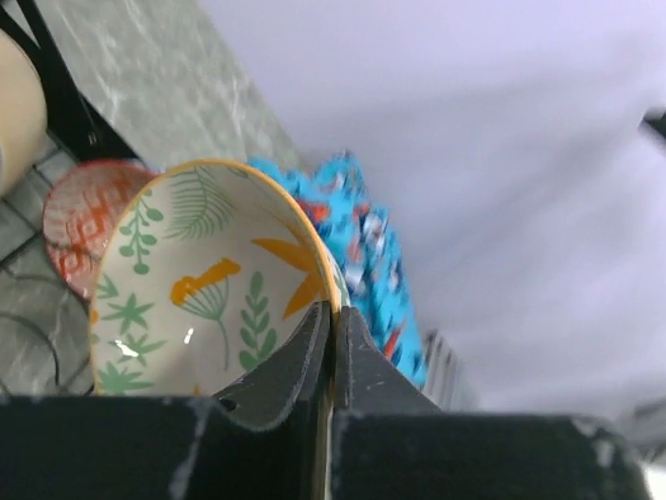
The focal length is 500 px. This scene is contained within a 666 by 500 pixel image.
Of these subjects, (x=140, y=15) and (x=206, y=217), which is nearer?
(x=206, y=217)

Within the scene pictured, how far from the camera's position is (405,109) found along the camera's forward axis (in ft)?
2.242

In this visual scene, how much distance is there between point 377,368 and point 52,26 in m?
0.492

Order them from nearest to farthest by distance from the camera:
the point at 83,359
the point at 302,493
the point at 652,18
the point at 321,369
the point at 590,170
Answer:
the point at 302,493 < the point at 321,369 < the point at 83,359 < the point at 652,18 < the point at 590,170

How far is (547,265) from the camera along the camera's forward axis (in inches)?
28.53

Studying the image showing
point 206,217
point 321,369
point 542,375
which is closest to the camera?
point 321,369

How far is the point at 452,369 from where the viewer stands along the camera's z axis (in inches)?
32.53

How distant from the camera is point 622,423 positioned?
0.801 meters

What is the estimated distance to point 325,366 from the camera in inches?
3.78

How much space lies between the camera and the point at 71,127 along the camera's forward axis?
366mm

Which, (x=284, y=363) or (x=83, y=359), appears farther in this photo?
(x=83, y=359)

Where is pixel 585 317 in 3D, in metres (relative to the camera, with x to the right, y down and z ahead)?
(0.391, 0.105, 0.744)

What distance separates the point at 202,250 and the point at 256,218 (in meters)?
0.027

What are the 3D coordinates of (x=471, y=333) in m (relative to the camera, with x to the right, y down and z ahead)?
(0.230, 0.138, 0.814)

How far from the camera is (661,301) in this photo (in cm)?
69.9

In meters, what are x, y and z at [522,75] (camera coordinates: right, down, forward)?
(0.242, -0.223, 0.622)

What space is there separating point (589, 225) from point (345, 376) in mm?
694

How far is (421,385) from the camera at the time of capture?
663 millimetres

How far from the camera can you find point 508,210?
70.4cm

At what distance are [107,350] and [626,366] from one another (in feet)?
2.661

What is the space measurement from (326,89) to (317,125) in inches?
2.08

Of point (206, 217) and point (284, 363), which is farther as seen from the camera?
point (206, 217)

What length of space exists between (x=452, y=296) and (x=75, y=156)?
0.582 meters
